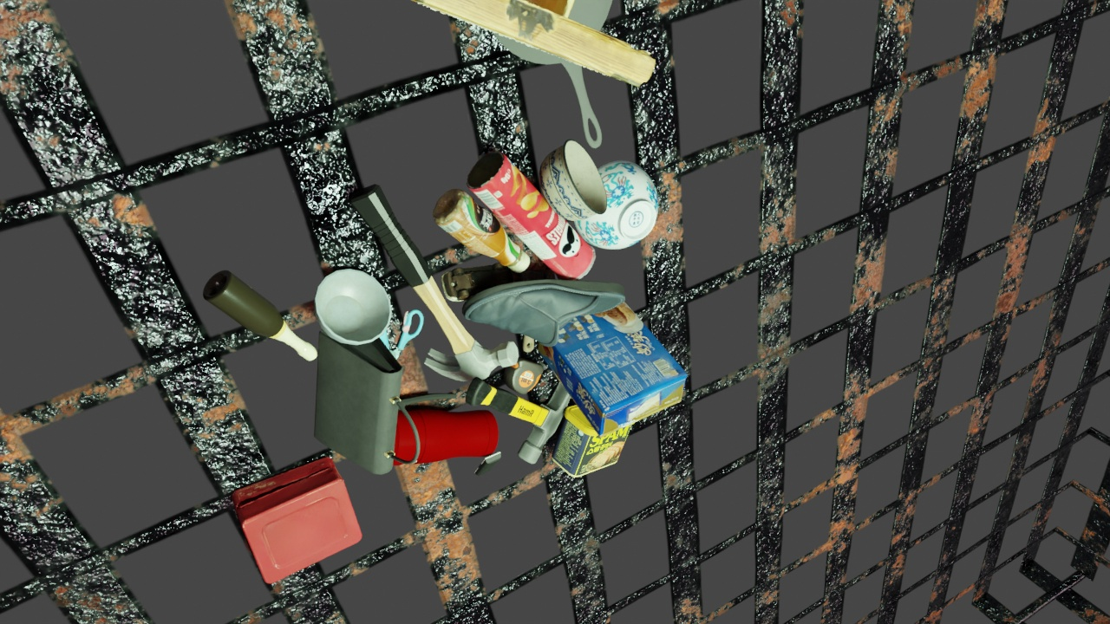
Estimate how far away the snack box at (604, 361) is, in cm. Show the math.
Edges: (576, 317), (650, 416)
Real size parallel to the image plane ~ 19.7 cm
Apparent size = sqrt((650 - 576)**2 + (416 - 317)**2) = 124 px
Focal length ~ 800 px
Distance from the camera = focal length * real size / apparent size = 800 * 19.7 / 124 = 127.1 cm
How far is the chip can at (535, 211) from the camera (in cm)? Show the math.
Edges: (477, 161), (585, 275)
Real size parallel to the image plane ~ 22.9 cm
Apparent size = sqrt((585 - 477)**2 + (275 - 161)**2) = 157 px
Distance from the camera = focal length * real size / apparent size = 800 * 22.9 / 157 = 116.7 cm
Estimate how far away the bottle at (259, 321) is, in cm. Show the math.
Edges: (209, 279), (317, 357)
Real size parallel to the image plane ~ 17.5 cm
Apparent size = sqrt((317 - 209)**2 + (357 - 279)**2) = 133 px
Distance from the camera = focal length * real size / apparent size = 800 * 17.5 / 133 = 105.3 cm
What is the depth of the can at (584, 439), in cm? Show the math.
Edges: (557, 432), (620, 456)
Real size parallel to the image plane ~ 12.0 cm
Apparent size = sqrt((620 - 557)**2 + (456 - 432)**2) = 67 px
Distance from the camera = focal length * real size / apparent size = 800 * 12.0 / 67 = 143.3 cm
